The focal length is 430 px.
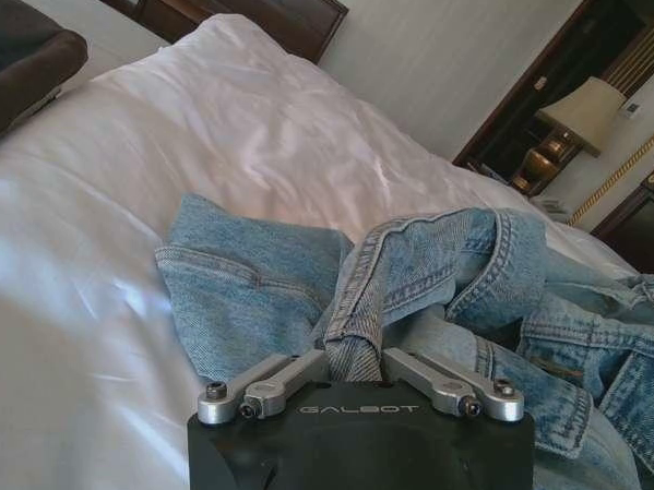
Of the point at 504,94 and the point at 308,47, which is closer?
the point at 308,47

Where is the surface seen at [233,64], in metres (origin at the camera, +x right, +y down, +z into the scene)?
(-0.184, -0.352, 0.837)

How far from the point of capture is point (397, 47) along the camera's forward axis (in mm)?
3308

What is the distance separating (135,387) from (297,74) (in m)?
1.141

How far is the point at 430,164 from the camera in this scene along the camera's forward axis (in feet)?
4.694

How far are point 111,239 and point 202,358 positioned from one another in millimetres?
94

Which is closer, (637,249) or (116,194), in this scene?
(116,194)

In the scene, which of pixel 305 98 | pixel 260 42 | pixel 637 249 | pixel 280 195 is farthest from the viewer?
pixel 637 249

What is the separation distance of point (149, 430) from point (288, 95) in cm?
86.1

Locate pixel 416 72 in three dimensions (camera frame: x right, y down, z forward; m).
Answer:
(0.711, -1.372, 3.419)

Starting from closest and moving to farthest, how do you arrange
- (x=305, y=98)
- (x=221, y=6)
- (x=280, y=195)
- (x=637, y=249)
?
(x=280, y=195) → (x=305, y=98) → (x=637, y=249) → (x=221, y=6)

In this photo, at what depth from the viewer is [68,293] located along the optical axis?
220 millimetres

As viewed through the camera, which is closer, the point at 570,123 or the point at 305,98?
the point at 305,98

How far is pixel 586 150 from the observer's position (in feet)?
7.984

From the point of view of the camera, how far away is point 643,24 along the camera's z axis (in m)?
2.867

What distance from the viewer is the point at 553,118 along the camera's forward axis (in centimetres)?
238.0

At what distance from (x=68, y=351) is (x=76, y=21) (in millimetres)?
1171

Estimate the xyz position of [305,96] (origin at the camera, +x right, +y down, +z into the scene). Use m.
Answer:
(-0.053, -0.356, 1.032)

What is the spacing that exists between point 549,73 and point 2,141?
3866 mm

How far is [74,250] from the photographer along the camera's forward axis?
23.9 cm

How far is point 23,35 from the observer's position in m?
0.397

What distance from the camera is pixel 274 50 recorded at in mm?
1289

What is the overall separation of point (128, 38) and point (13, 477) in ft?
4.252
